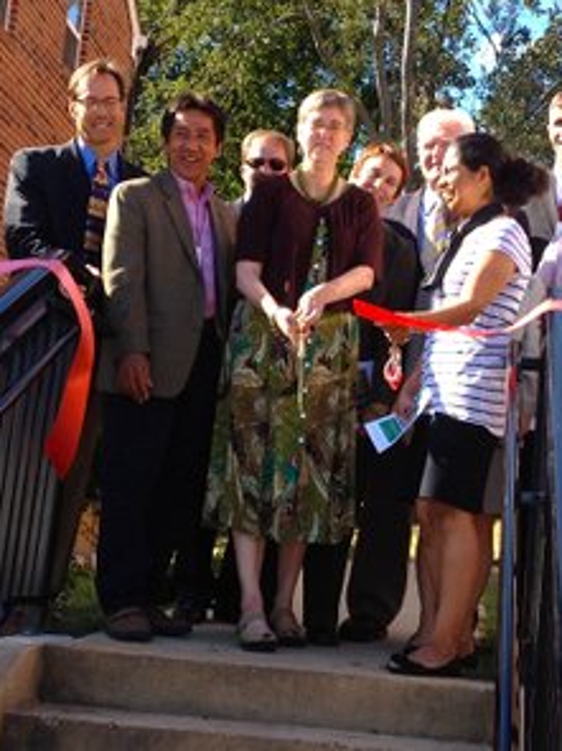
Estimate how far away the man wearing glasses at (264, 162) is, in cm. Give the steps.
Endpoints: (248, 133), (241, 210)
True span ≈ 25.7 cm
Span in pixels = √((248 − 241)² + (210 − 133)²) = 77 px
Focal length ≈ 1450 px
Depth = focal length × true span ÷ span in pixels = 1450 × 25.7 ÷ 77 = 484.0 cm
